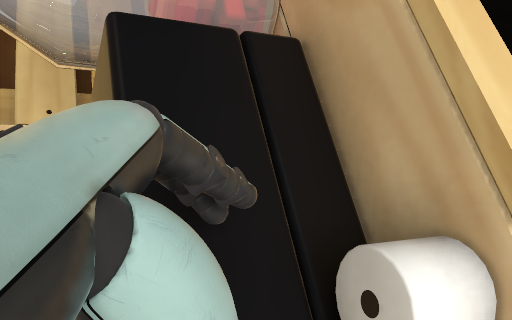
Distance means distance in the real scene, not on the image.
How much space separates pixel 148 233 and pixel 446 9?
23.7cm

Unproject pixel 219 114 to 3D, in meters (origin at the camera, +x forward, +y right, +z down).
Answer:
(0.306, -0.025, -0.032)

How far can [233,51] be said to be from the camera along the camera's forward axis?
0.341 meters

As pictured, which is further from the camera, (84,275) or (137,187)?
(137,187)

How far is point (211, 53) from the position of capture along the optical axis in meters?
0.330

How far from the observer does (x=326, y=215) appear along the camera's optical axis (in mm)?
302

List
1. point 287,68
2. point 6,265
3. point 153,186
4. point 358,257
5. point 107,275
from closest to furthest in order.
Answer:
point 6,265, point 107,275, point 358,257, point 153,186, point 287,68

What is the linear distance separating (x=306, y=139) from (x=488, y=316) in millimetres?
163

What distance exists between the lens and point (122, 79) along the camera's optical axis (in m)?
0.287

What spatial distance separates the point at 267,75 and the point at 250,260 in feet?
0.493

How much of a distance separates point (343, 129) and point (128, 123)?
0.244m

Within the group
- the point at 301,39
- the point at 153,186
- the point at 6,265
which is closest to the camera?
the point at 6,265

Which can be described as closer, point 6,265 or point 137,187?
point 6,265

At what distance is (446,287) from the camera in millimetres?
211

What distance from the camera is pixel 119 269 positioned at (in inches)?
3.30

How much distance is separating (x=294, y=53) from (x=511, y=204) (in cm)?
21.0

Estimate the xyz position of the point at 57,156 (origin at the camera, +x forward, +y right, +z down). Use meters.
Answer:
(0.084, -0.038, -0.001)

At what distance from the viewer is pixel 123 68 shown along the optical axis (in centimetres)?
29.1

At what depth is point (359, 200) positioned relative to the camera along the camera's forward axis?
319mm

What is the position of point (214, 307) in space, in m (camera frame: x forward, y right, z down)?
(0.096, -0.009, 0.032)

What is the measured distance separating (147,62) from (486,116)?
0.212m

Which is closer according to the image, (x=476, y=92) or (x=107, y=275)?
(x=107, y=275)

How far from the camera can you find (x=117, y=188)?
95 mm
